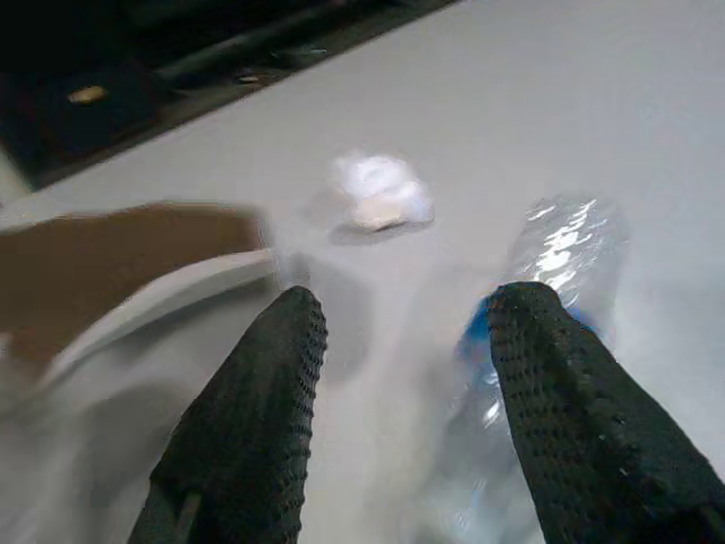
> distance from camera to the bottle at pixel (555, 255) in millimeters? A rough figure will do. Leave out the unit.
253
